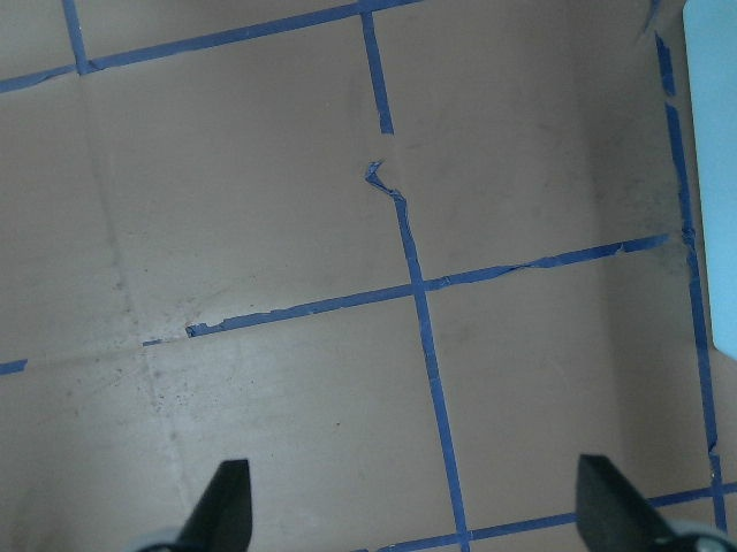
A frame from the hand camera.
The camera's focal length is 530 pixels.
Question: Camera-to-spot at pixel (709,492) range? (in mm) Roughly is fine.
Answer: 491

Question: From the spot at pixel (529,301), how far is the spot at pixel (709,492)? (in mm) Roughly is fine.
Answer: 252

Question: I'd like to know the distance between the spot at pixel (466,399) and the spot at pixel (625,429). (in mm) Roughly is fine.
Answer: 148

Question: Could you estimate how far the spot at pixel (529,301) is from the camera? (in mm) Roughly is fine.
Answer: 469

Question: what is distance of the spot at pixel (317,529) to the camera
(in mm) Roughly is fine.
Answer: 499

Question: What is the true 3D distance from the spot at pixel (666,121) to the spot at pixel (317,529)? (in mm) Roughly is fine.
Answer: 479

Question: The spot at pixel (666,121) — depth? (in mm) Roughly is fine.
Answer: 448

